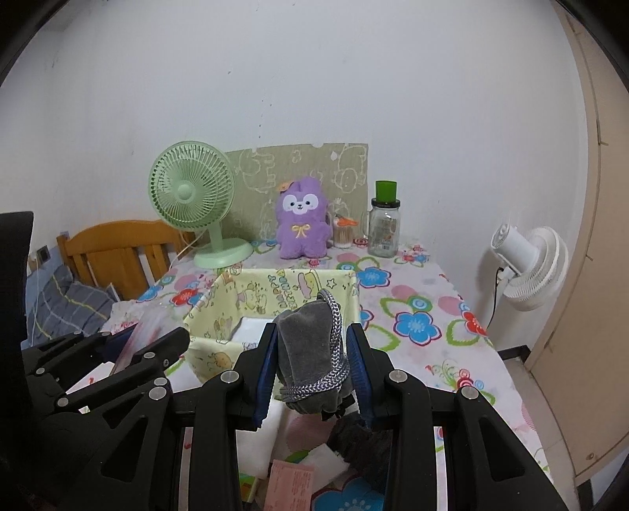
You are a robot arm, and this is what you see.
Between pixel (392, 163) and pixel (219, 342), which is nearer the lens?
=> Pixel (219, 342)
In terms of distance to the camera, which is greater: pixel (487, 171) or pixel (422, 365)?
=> Pixel (487, 171)
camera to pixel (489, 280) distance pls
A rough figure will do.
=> 29 in
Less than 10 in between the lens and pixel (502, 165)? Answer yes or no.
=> No
